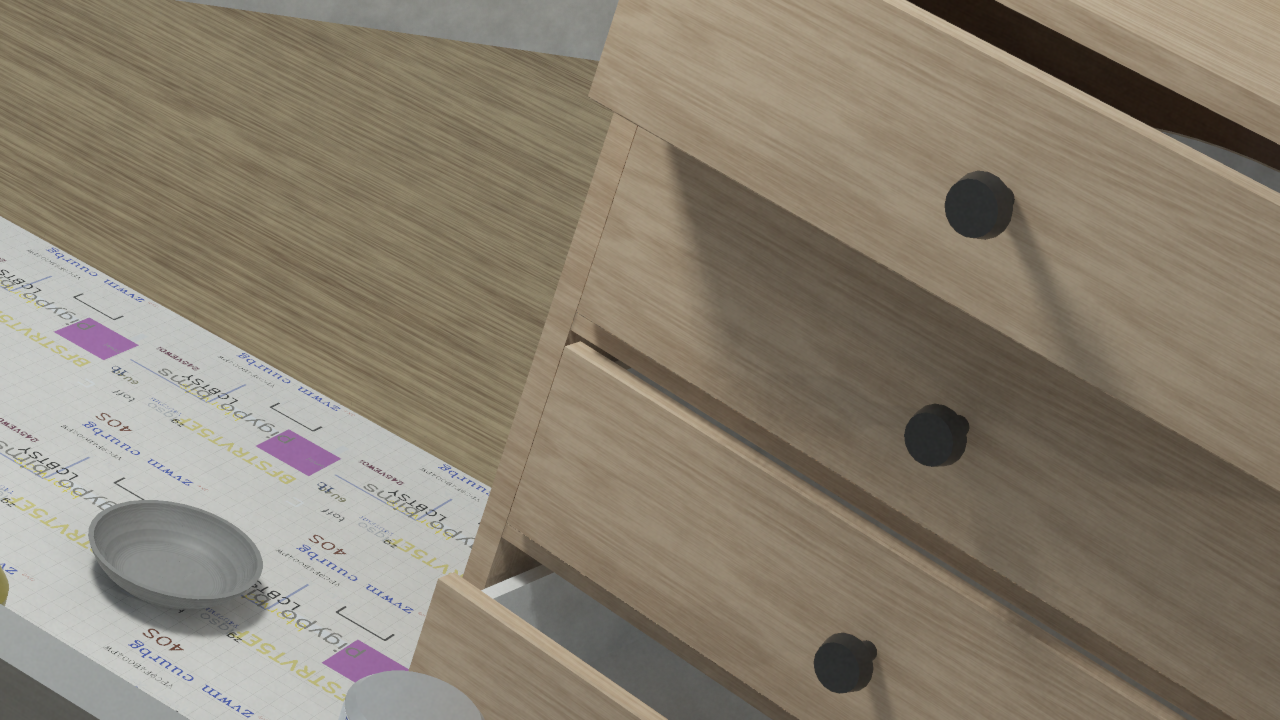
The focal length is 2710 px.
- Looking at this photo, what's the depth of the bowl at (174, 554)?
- approx. 4.9 feet
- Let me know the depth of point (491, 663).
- approx. 4.3 feet
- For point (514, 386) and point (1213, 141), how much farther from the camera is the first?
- approx. 6.6 feet
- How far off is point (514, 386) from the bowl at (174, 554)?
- approx. 5.9 feet
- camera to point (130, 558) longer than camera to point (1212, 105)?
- yes
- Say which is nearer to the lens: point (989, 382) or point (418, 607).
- point (989, 382)
